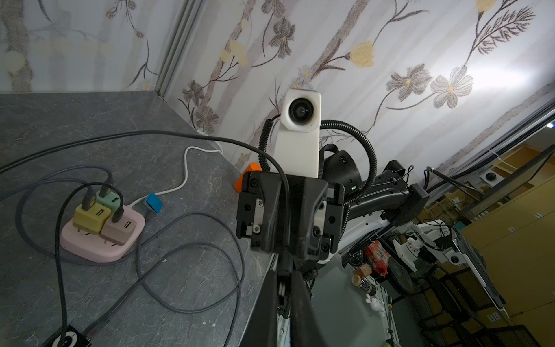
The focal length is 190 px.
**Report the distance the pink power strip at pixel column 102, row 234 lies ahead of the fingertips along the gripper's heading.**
19.1 cm

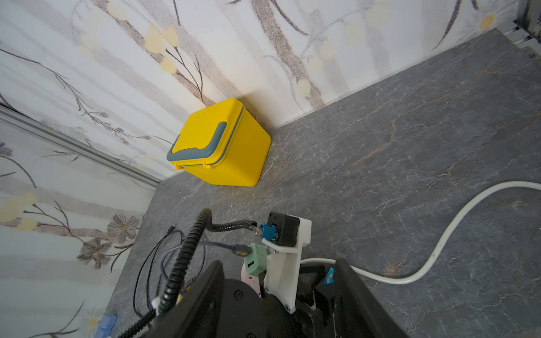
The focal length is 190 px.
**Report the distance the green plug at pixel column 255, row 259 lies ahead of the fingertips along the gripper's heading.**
14.2 cm

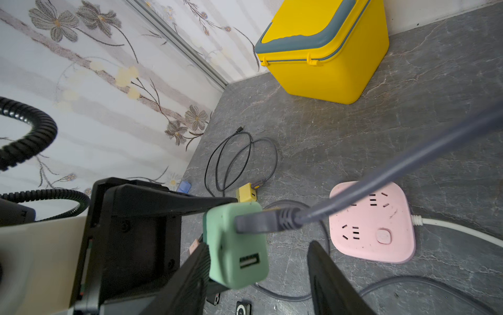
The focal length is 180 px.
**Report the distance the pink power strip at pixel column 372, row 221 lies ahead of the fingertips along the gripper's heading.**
11.0 cm

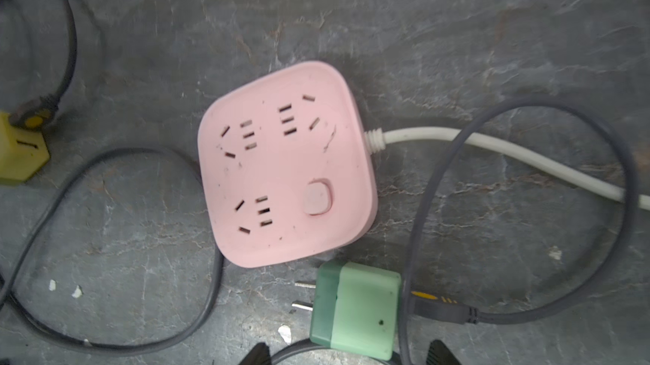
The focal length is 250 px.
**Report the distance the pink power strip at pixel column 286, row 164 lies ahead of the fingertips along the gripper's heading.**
6.9 cm

